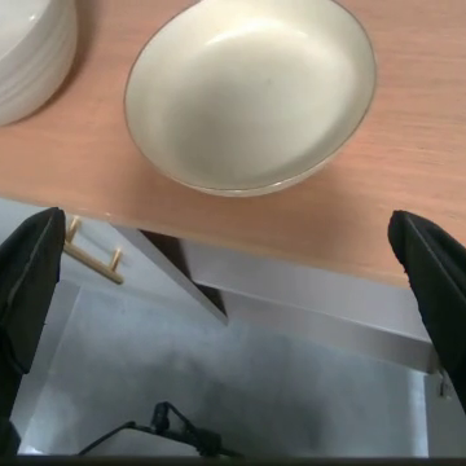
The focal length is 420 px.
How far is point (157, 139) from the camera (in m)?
0.29
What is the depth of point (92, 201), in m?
0.28
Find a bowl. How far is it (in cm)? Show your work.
Location: (250, 84)
Opposite edges: (126, 97), (372, 97)
Apparent span = 372 - 126 = 246 px
Real span ≈ 15.6 cm
Distance = focal length * real span / apparent span = 420 * 15.6 / 246 = 26.6 cm
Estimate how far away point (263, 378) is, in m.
0.93
